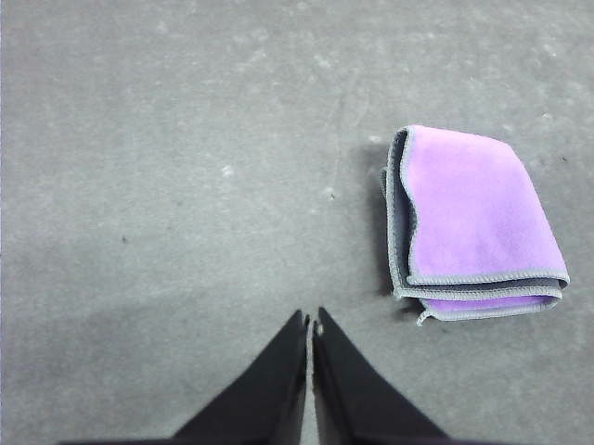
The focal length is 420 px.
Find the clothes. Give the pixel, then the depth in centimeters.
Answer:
[473, 222], 29.6 centimeters

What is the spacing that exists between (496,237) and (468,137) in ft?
0.26

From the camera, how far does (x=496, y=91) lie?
1.318 feet

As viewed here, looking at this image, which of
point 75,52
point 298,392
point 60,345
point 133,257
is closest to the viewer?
point 298,392

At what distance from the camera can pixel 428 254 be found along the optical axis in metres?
0.29

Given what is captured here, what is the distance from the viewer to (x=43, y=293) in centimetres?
25.3

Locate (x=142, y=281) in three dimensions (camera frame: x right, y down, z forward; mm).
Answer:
(-105, 38, 266)

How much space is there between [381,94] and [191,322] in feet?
0.82

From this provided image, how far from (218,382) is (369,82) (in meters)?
0.28

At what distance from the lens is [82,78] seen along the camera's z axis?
0.33 meters

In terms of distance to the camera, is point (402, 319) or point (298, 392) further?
point (402, 319)

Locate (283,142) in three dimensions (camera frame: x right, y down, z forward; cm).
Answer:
(-2.0, -6.3, 33.3)

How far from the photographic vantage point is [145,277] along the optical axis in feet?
0.88

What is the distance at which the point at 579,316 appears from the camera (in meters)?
0.31

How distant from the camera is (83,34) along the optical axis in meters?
0.35

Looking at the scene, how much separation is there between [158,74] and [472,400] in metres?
0.33

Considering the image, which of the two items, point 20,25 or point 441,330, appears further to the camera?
point 20,25

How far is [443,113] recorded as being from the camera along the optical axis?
0.38 m
